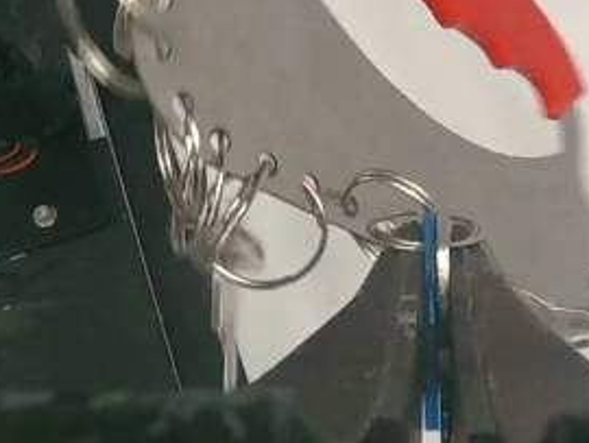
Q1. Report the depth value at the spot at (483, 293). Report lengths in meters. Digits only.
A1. 0.108

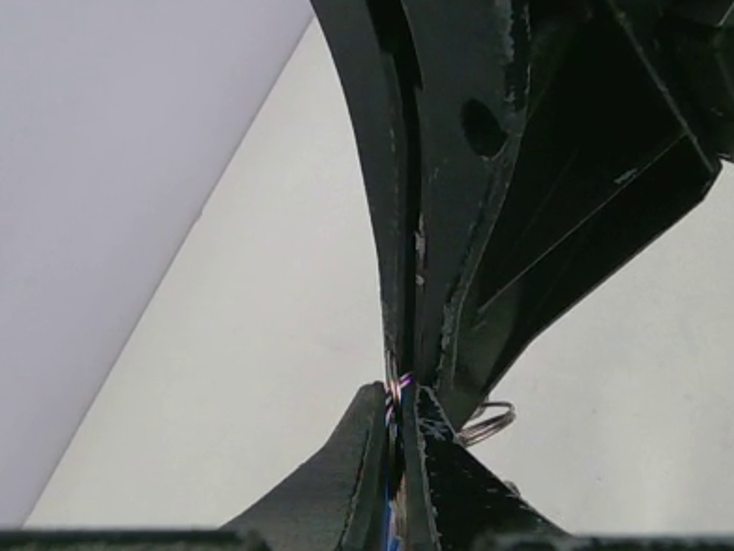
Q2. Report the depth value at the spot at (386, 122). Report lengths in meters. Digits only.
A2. 0.124

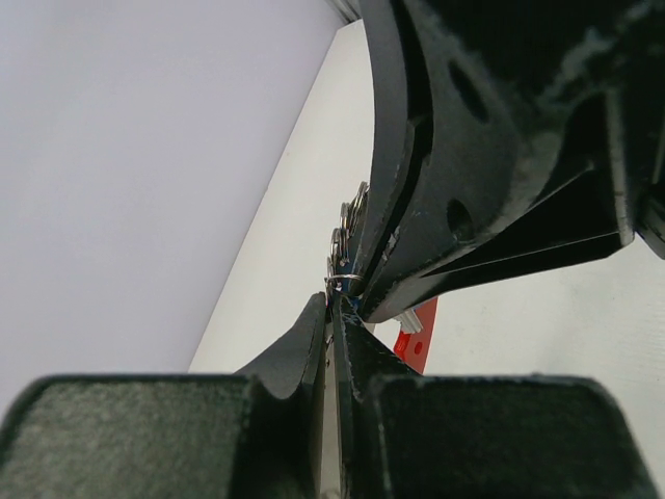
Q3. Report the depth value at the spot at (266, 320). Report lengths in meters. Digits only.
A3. 0.618

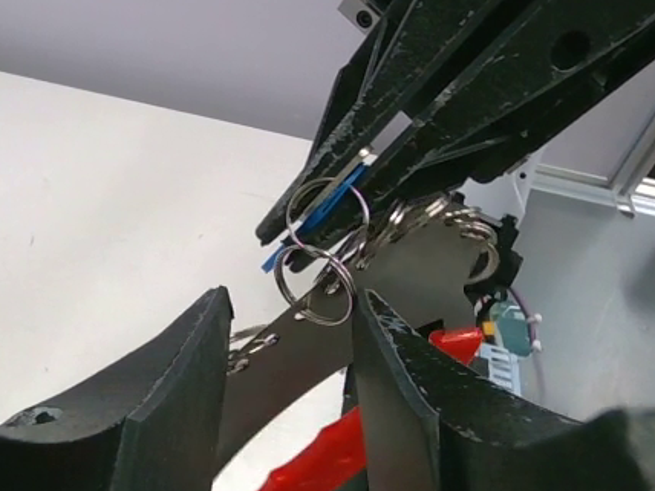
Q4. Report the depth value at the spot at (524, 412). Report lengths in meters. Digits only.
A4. 0.076

